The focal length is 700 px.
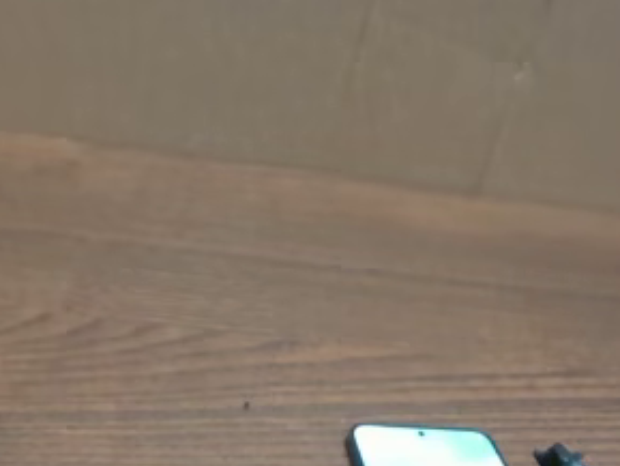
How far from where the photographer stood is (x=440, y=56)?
61.8 cm

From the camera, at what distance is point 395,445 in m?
0.34

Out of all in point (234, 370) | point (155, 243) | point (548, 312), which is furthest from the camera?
point (548, 312)

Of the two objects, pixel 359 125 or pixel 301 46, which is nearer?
pixel 301 46

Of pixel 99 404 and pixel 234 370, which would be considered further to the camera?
pixel 234 370

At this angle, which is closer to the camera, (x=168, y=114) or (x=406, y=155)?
(x=168, y=114)

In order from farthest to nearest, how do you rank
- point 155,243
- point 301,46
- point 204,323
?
point 301,46 → point 155,243 → point 204,323

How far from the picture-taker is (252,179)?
0.60m

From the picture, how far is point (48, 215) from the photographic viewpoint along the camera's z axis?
0.47 m

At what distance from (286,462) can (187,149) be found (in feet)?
1.16

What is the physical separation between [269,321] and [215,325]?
0.04m

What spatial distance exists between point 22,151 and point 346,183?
28.2 centimetres

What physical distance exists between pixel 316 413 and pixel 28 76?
38.2cm

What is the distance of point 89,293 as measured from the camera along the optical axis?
0.40 meters

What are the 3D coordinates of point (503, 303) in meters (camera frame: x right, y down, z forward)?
(0.131, 0.049, 0.508)

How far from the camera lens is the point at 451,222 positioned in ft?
2.00

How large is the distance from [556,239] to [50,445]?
46.8 cm

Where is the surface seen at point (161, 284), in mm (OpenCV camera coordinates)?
(-93, 32, 430)

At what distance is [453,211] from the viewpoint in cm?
63.5

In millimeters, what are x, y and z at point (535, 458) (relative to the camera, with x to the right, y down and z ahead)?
(113, 115, 374)

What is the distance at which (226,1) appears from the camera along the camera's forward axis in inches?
22.18

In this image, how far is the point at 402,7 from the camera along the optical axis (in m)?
0.59

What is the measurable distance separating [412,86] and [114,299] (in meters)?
0.34
